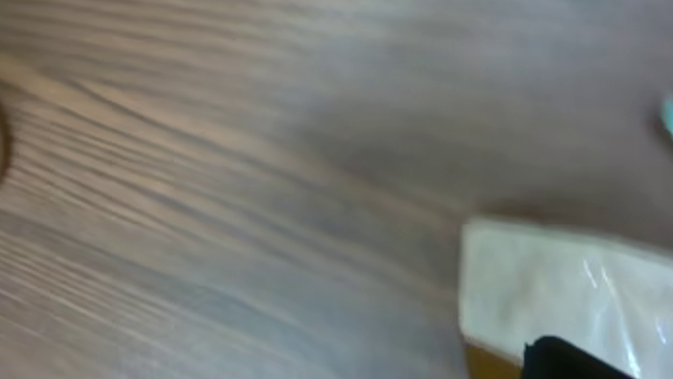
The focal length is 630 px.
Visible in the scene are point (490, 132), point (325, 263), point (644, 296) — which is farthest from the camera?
point (325, 263)

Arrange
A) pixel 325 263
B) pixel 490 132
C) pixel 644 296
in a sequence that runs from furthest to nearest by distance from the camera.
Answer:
pixel 325 263 → pixel 490 132 → pixel 644 296

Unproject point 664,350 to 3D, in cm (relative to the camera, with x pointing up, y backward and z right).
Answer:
(-4.9, -21.8, 10.0)

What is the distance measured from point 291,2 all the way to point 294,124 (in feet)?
0.158

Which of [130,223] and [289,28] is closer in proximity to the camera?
[289,28]

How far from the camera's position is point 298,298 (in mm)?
268

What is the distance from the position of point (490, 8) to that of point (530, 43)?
0.019 m

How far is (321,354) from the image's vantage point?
27.1 centimetres

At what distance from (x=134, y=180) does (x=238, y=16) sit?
8.6cm

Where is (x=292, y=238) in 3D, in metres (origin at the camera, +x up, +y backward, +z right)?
(-0.020, -0.263, -0.019)

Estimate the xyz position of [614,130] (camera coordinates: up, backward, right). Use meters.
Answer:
(0.021, -0.236, 0.095)

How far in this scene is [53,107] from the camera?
26.6 cm

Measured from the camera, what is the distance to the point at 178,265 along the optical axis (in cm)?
27.3

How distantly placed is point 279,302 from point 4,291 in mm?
139

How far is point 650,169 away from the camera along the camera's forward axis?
0.238m

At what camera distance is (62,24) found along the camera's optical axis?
0.257 metres

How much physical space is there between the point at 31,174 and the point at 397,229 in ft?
0.547

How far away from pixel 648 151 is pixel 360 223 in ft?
0.339

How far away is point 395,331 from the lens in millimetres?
264

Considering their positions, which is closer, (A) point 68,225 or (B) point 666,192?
(B) point 666,192

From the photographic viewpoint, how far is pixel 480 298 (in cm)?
24.3

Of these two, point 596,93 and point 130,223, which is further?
point 130,223

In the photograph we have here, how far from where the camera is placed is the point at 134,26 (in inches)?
9.95
